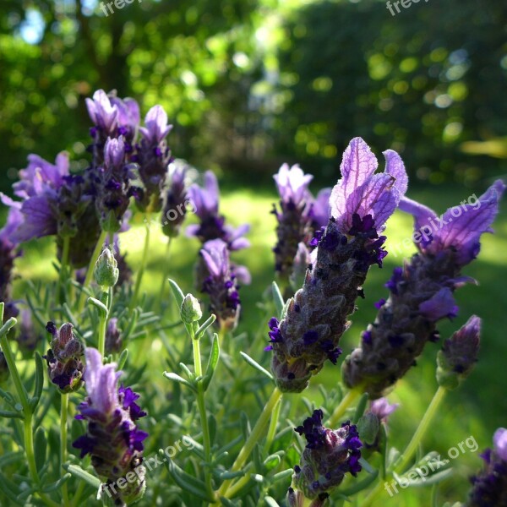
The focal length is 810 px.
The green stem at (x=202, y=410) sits twenty centimetres from the camera.
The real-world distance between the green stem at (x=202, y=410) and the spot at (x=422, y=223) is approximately seven centimetres.
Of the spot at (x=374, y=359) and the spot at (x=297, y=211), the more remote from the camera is the spot at (x=297, y=211).
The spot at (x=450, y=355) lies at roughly twenty-one centimetres from the camera.
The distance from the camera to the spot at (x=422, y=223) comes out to twenty centimetres.
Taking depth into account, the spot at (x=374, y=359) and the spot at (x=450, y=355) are two centimetres apart.
